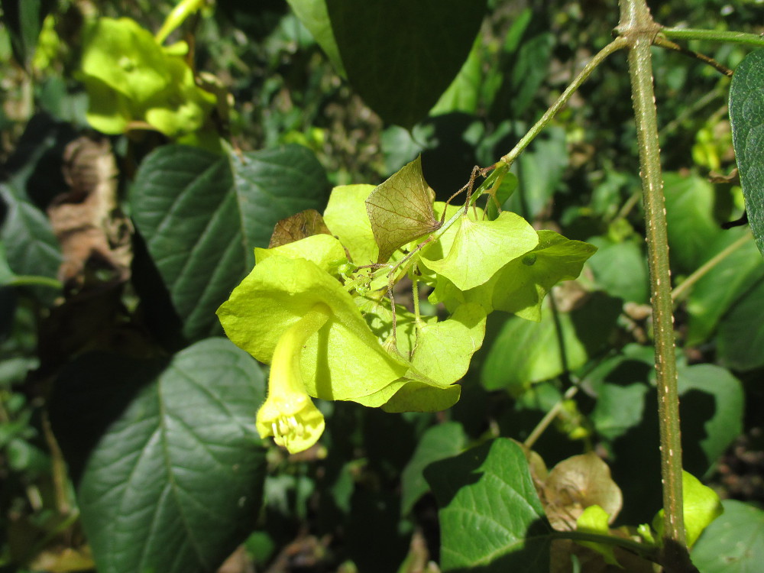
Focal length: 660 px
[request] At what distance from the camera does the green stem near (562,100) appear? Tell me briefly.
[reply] Depth: 4.1 in.
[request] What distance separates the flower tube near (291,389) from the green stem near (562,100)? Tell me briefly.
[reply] About 2.4 in apart.
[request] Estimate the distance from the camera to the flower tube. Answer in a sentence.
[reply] It's about 3.7 in away.
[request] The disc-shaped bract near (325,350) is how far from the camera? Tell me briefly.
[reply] Estimated at 4.2 in.
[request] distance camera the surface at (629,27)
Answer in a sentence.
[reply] It's 4.6 in away.
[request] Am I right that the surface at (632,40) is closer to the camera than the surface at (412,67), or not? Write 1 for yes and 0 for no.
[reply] 1
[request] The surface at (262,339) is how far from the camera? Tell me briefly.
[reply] About 4.1 in.
